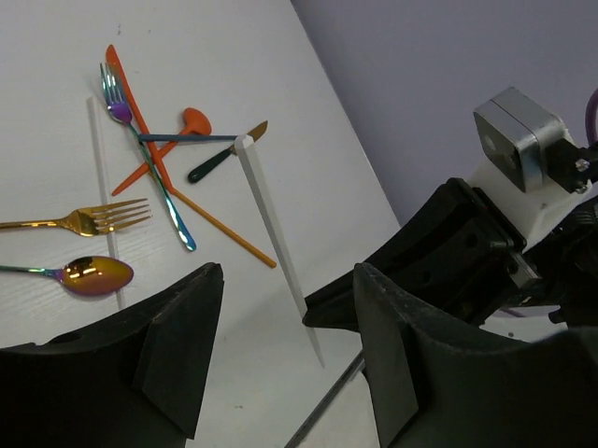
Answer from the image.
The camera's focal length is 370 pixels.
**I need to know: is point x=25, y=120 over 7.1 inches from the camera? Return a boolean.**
true

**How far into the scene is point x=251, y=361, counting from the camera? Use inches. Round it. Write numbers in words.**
sixteen inches

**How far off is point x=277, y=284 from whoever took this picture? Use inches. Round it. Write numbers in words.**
eighteen inches

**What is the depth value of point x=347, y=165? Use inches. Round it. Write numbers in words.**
twenty-eight inches

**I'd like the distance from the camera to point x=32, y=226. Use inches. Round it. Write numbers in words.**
eleven inches

